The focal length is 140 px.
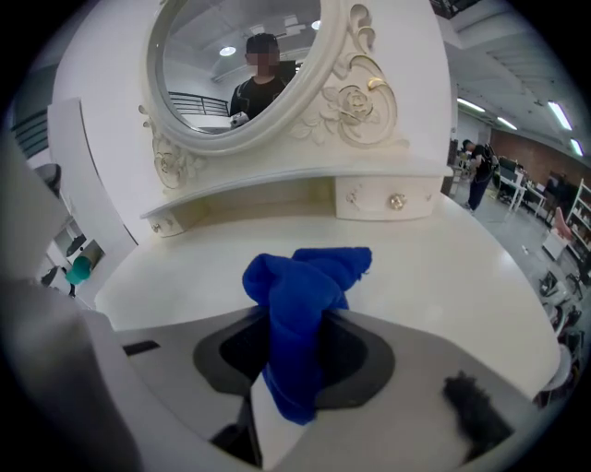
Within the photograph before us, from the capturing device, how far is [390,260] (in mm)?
147

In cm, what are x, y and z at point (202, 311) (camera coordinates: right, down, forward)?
(-11.2, 8.8, 13.6)

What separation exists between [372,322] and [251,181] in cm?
22.1

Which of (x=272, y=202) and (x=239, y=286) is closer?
(x=239, y=286)

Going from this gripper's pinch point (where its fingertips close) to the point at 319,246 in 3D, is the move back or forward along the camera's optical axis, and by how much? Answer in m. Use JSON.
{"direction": "forward", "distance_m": 0.083}

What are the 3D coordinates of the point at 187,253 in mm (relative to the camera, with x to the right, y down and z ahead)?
(-217, 32, 235)

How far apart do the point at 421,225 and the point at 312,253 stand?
205 millimetres

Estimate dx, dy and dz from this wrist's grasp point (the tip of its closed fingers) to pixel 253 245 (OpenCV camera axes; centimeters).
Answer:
(-6.3, -4.0, 11.2)

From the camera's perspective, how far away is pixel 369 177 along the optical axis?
168 mm

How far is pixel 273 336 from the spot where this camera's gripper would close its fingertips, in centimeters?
3.0

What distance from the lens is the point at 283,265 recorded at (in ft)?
0.317

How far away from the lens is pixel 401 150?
0.709 feet

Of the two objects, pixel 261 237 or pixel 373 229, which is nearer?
pixel 373 229

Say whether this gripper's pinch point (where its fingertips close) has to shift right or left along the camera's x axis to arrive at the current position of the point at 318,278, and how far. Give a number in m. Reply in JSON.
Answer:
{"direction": "right", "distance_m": 0.022}

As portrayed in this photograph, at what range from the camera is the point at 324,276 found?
0.096m

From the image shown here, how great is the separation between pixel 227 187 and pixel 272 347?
9.11 inches

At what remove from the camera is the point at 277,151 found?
26.7cm

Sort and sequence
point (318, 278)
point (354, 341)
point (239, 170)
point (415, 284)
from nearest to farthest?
point (354, 341) → point (318, 278) → point (415, 284) → point (239, 170)

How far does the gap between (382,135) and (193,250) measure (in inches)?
17.14

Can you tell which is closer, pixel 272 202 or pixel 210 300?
pixel 210 300

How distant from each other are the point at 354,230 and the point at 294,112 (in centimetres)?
24.3

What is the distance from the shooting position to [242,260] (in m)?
0.195

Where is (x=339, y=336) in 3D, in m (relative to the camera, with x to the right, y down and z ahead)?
(0.025, 0.057, 0.069)

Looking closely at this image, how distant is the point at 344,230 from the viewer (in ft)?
0.678

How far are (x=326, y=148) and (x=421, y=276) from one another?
0.881 ft

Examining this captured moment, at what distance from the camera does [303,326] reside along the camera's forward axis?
0.080 meters

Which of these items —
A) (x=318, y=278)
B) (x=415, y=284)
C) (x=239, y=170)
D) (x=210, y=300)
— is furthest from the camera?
(x=239, y=170)
